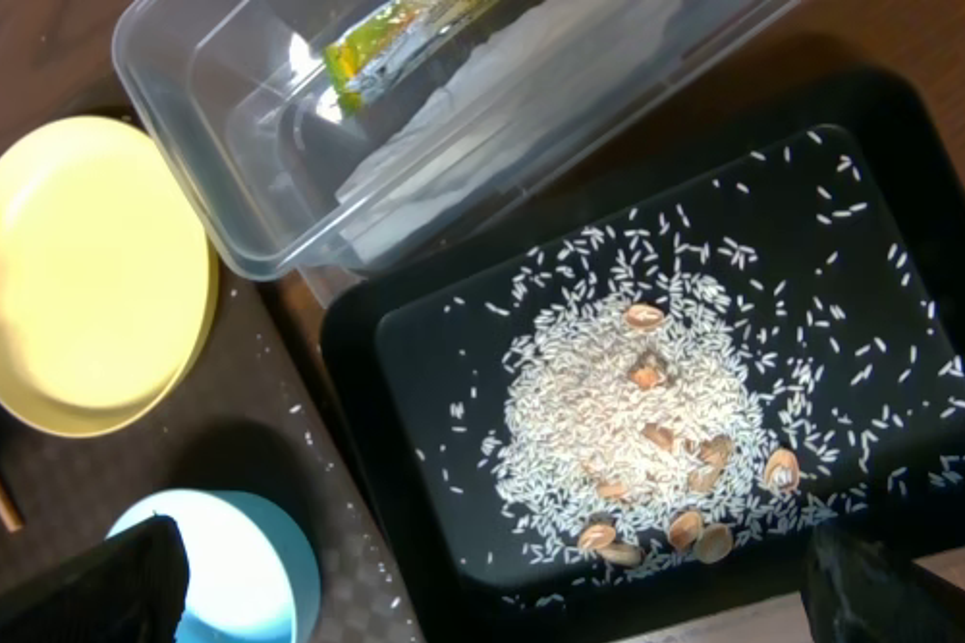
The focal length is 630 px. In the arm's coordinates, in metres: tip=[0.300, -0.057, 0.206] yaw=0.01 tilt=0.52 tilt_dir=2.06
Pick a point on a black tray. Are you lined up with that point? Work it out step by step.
Black tray: pixel (863, 112)
Where the gripper would land: (602, 431)
Error right in the picture ≈ 0.111 m
Error up in the picture ≈ 0.139 m
Picture right, in the arm's axes = (cos(yaw), sin(yaw)) = (cos(0.01), sin(0.01)) = (1.000, 0.010)
Picture up, in the arm's axes = (-sin(yaw), cos(yaw)) = (-0.010, 1.000)
Move = error right × picture right + error up × picture up = 0.111 × (1.000, 0.010) + 0.139 × (-0.010, 1.000) = (0.110, 0.140) m
Target = tip + move = (0.300, -0.057) + (0.110, 0.140) = (0.410, 0.083) m
Distance to move = √(0.110² + 0.140²) = 0.178 m
Lined up (within 0.02 m)? 0.178 ≥ 0.02, so no
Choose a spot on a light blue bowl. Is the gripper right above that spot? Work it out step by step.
Light blue bowl: pixel (253, 582)
Where the gripper would land: (602, 431)
Error right in the picture ≈ -0.192 m
Error up in the picture ≈ -0.091 m
Picture right, in the arm's axes = (cos(yaw), sin(yaw)) = (cos(0.01), sin(0.01)) = (1.000, 0.010)
Picture up, in the arm's axes = (-sin(yaw), cos(yaw)) = (-0.010, 1.000)
Move = error right × picture right + error up × picture up = -0.192 × (1.000, 0.010) + (-0.091) × (-0.010, 1.000) = (-0.191, -0.093) m
Target = tip + move = (0.300, -0.057) + (-0.191, -0.093) = (0.109, -0.150) m
Distance to move = √((-0.191)² + (-0.093)²) = 0.212 m
Lined up (within 0.02 m)? 0.212 ≥ 0.02, so no
